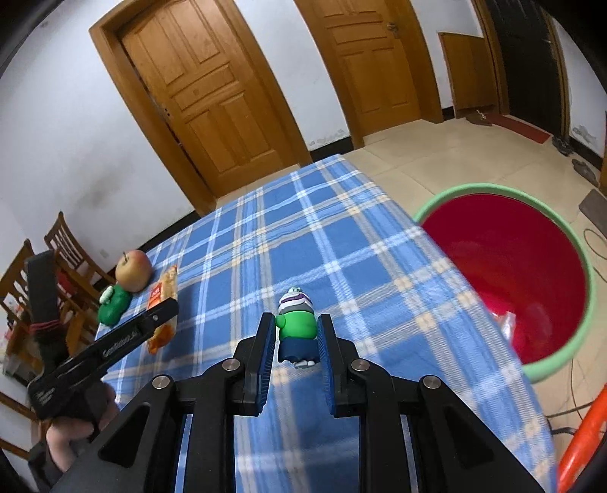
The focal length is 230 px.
How far into the scene is the point at 471,360, counting from the camera in metres? Format: JSON
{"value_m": 0.11}

From this vantage point, how far off is the point at 129,243 in metres? Format: JSON
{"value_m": 1.73}

Depth of the point at 109,264 minus depth of the point at 444,149 in metres? Format: JSON
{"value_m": 0.53}

